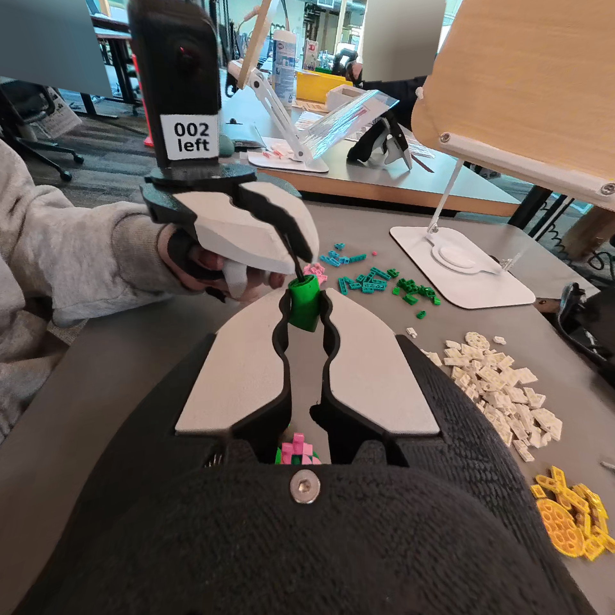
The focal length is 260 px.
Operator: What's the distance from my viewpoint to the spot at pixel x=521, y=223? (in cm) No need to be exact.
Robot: 64 cm.
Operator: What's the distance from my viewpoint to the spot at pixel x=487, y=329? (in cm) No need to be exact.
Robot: 34 cm.
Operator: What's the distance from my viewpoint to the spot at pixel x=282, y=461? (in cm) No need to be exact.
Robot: 19 cm.
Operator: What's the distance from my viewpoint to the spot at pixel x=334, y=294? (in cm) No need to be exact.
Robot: 12 cm.
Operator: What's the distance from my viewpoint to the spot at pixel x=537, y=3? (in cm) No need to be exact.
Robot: 29 cm.
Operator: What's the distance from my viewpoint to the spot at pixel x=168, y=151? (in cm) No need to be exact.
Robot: 19 cm.
